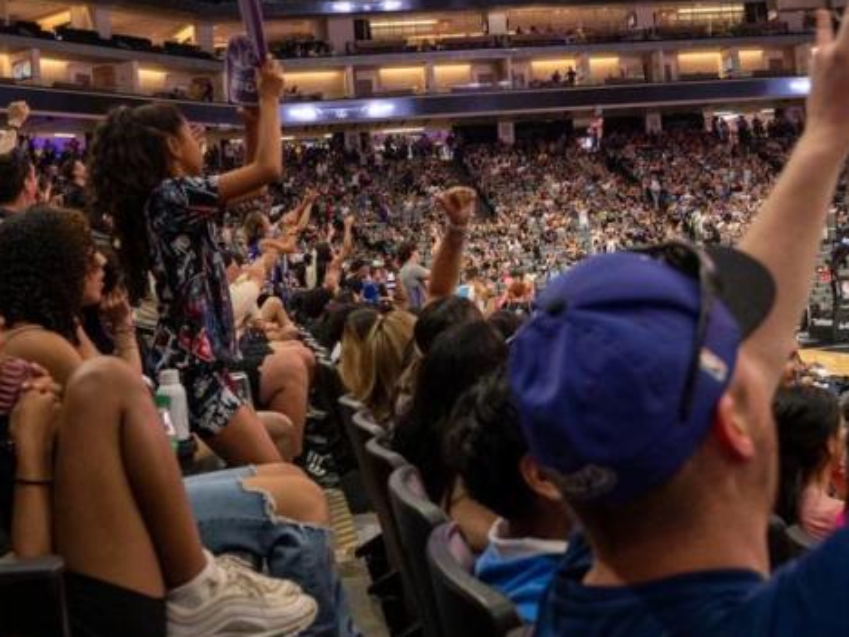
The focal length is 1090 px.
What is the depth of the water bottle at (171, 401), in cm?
331.4
